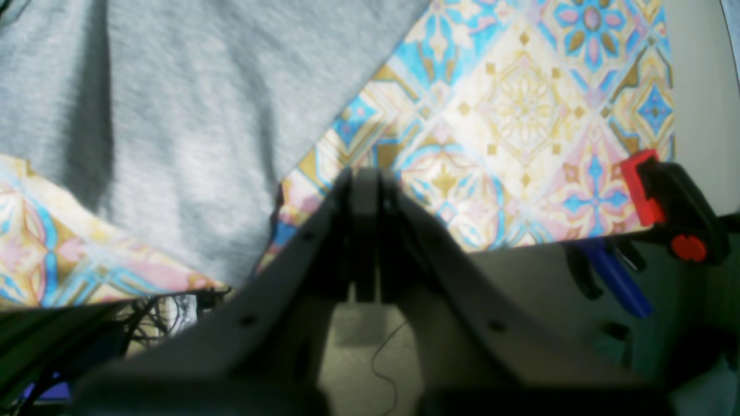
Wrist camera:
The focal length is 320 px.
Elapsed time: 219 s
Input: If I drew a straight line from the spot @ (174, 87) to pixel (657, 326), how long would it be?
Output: Looks like 72.6 in.
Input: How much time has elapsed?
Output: 219 seconds have elapsed.
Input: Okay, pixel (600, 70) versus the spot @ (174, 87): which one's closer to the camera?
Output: Looks like the spot @ (174, 87).
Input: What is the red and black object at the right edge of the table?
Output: A clamp
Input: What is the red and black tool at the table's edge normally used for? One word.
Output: Clamping
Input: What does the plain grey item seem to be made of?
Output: It seems to be made of soft fabric.
